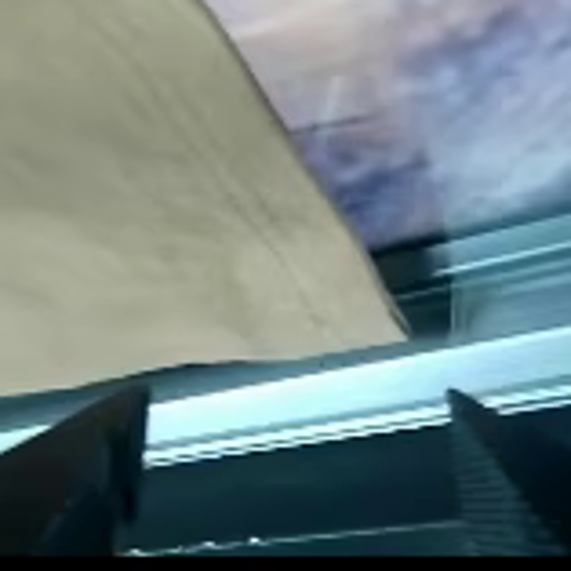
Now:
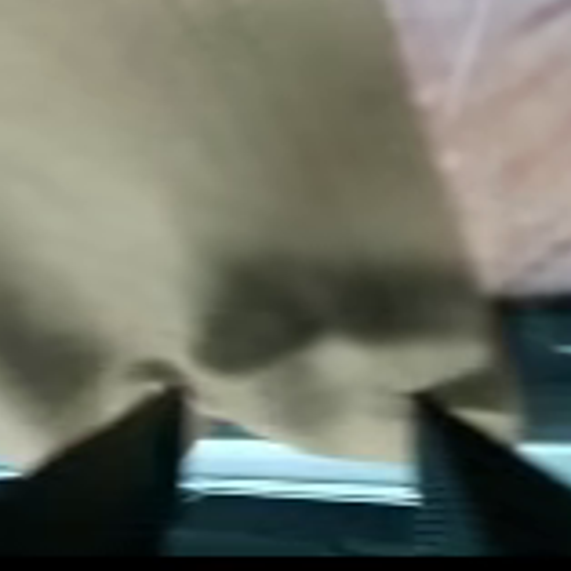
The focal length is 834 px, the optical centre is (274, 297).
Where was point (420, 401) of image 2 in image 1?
on the gripper
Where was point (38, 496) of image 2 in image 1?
on the gripper
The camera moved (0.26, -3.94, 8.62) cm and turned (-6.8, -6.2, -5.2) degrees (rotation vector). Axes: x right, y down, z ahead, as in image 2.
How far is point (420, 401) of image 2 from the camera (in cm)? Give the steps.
In image 1: it moves with the camera, so can't triangulate
Depth by eye ≈ 16.2 cm
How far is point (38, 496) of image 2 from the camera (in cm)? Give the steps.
In image 1: it moves with the camera, so can't triangulate
Depth by eye ≈ 10.9 cm
